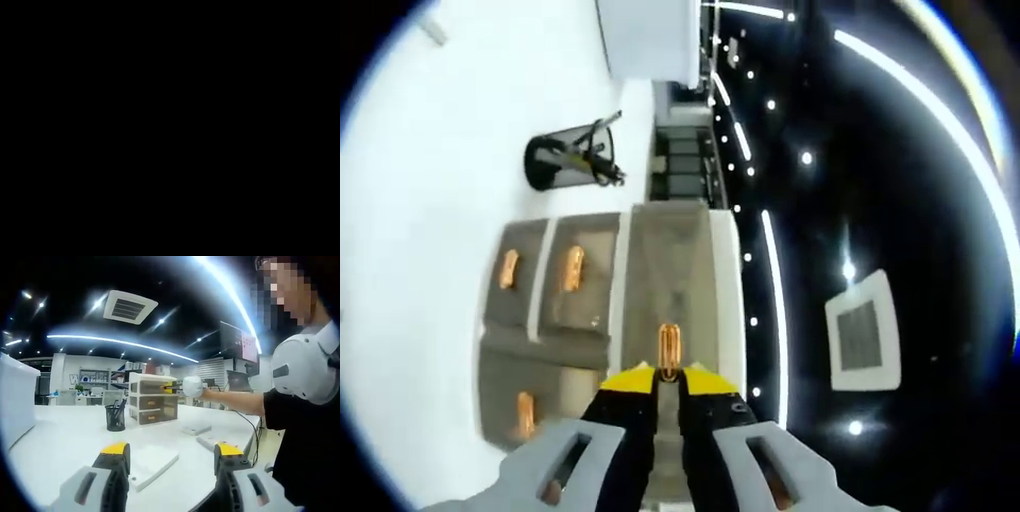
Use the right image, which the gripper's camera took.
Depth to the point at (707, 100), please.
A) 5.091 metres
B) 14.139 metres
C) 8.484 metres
A
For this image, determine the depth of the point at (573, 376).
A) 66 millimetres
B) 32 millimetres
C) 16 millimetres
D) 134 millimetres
D
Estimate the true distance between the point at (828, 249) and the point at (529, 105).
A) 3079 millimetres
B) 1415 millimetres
A
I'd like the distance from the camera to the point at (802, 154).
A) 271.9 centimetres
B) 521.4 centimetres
A
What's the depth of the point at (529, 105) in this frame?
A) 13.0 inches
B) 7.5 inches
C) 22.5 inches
B
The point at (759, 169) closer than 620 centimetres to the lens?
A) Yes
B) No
A
